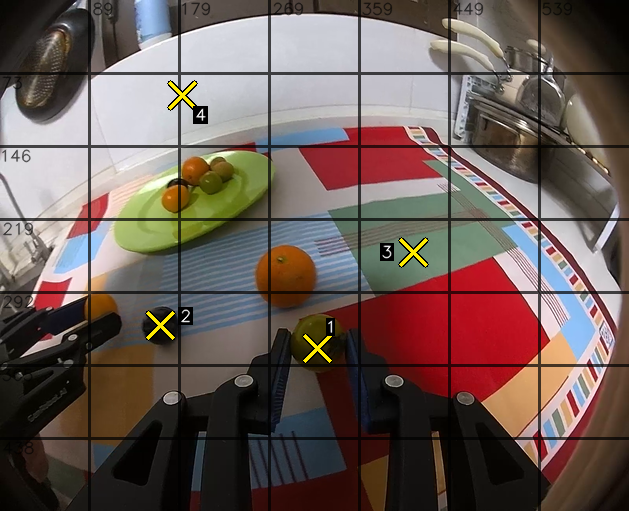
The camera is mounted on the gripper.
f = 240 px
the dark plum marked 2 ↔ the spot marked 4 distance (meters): 0.366
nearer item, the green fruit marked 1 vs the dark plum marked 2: green fruit
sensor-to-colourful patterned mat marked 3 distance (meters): 0.198
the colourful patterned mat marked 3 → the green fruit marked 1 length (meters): 0.132
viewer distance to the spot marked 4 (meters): 0.269
